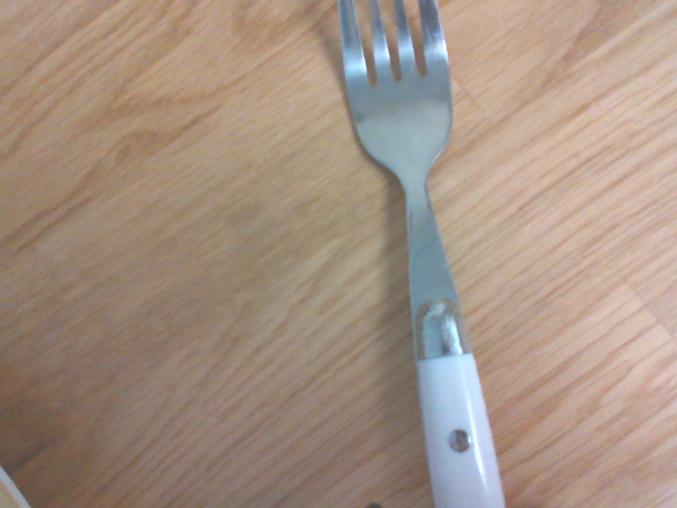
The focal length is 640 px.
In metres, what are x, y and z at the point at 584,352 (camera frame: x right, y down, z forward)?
(0.058, 0.025, 0.154)

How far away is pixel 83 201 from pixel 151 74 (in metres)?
0.040

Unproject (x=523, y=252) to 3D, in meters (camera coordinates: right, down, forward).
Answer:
(0.045, 0.001, 0.159)

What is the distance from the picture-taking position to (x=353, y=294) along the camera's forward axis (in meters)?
0.163

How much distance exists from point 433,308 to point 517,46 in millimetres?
74

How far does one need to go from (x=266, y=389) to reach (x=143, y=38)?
0.339 ft

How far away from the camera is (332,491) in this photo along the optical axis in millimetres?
156

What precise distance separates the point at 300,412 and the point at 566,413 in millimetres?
63

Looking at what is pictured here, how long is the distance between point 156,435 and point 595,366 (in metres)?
0.109

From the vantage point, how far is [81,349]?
169 mm

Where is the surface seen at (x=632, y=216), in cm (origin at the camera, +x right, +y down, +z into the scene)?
(7.1, -0.8, 15.7)

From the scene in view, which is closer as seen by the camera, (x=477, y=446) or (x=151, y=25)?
(x=477, y=446)

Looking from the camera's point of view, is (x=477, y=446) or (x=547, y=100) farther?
(x=547, y=100)

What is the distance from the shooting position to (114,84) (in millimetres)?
180

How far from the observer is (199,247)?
6.68 inches

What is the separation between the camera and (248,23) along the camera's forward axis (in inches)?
7.02

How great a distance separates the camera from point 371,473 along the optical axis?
15.5cm

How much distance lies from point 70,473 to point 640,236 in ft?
0.503

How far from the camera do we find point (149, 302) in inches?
6.65

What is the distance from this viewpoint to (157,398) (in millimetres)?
165
